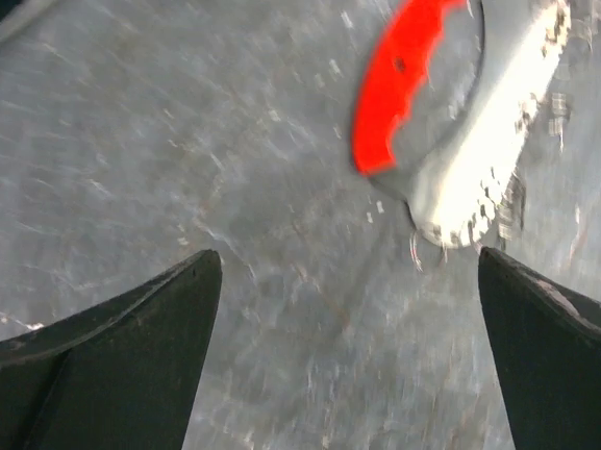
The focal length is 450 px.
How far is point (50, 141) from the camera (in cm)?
23.2
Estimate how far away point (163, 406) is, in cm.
10.3
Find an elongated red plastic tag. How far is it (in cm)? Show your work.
Location: (396, 75)
Edge pixels: (374, 56), (426, 79)
Apparent span = sqrt((426 - 374)^2 + (79 - 56)^2) = 57 px
Physical span: about 3.0 cm
Distance = focal length * physical span / apparent span = 450 * 3.0 / 57 = 23.7 cm
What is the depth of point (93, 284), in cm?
22.8
